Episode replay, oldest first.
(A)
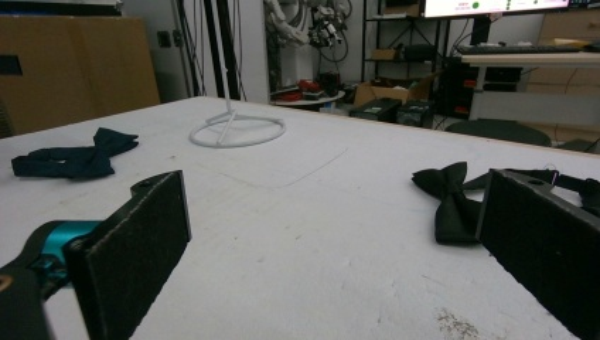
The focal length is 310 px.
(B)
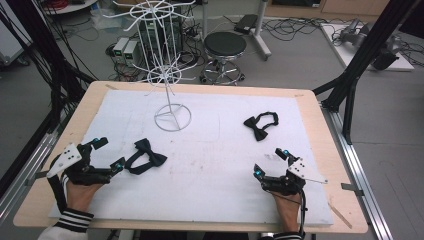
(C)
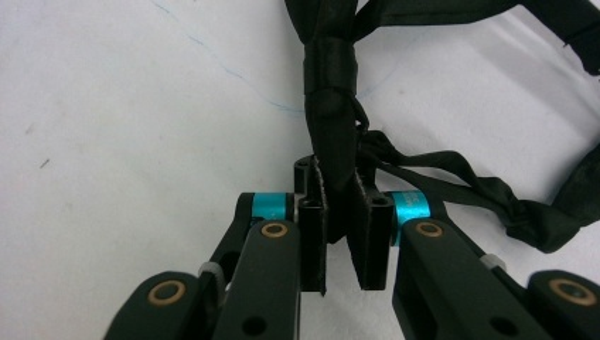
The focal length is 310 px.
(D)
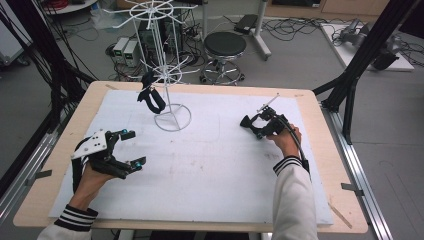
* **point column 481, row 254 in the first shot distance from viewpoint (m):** 0.19
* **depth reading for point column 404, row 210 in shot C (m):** 0.08
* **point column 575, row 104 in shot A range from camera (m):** 1.42
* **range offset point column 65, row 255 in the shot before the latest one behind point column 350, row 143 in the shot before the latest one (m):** 0.04
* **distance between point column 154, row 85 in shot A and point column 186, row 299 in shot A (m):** 1.98
